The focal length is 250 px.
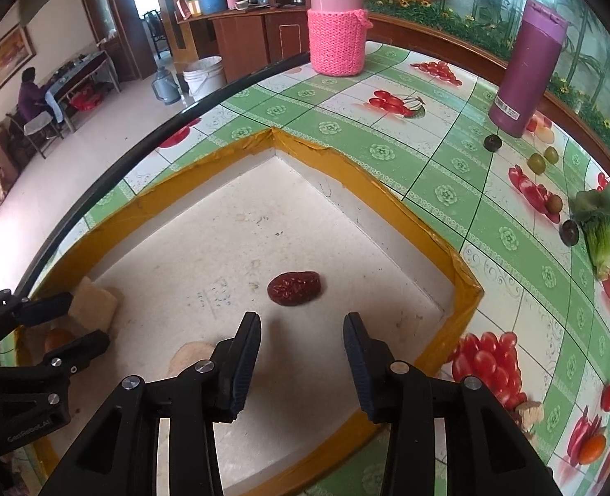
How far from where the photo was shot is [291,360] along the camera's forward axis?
13.0 cm

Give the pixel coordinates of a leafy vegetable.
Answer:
(599, 229)

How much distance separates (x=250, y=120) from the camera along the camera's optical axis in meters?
0.240

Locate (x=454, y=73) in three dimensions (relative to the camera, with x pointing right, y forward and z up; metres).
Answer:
(0.260, 0.304, 0.304)

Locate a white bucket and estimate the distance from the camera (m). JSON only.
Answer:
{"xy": [204, 76], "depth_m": 1.304}

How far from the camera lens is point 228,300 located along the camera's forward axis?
148 millimetres

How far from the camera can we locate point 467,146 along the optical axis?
8.56 inches

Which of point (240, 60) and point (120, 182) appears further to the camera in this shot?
point (240, 60)

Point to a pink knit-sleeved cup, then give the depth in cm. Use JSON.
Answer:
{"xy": [337, 39], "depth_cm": 23.7}

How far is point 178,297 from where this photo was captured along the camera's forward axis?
0.149 meters

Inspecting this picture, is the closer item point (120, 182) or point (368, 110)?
point (120, 182)

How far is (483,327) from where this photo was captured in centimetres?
13.2

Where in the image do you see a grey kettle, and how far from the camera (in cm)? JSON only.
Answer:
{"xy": [165, 86], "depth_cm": 159.0}

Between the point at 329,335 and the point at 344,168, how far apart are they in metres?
0.098

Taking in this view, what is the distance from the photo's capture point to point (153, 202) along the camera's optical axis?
156mm

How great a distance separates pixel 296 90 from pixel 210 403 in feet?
1.050

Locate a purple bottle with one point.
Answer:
(524, 69)

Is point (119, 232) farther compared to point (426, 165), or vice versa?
point (426, 165)

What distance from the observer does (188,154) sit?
0.716 feet

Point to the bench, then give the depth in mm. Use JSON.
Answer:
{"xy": [404, 151], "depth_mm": 208}

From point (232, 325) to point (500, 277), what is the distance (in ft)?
0.628

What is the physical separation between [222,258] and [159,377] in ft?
0.294

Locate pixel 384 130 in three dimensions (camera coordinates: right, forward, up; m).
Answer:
(0.080, 0.224, 0.117)
